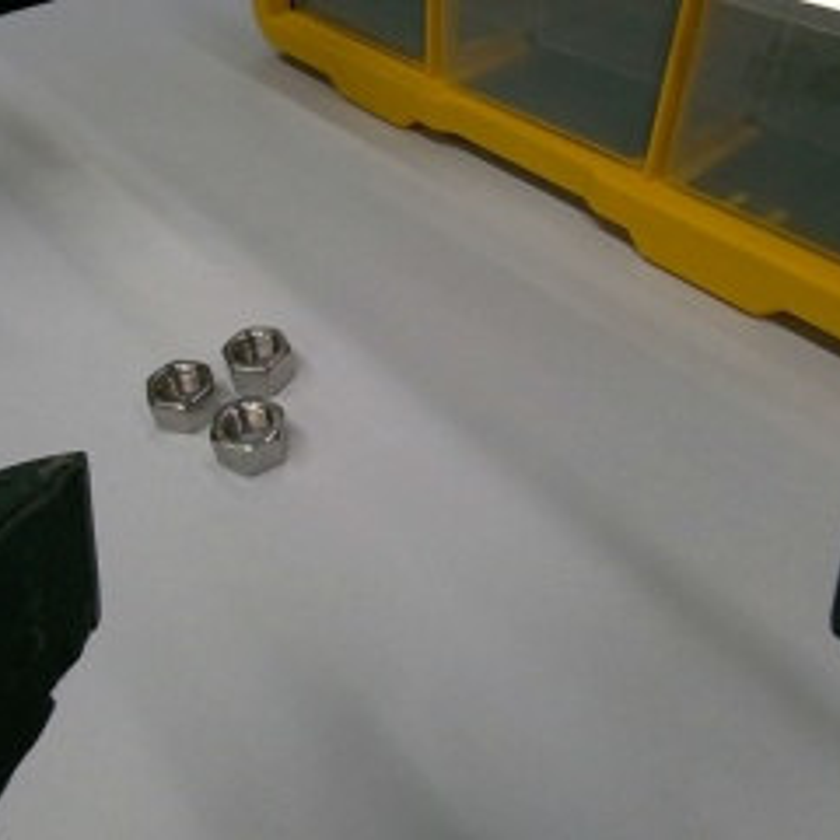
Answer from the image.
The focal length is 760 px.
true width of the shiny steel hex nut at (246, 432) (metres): 0.02
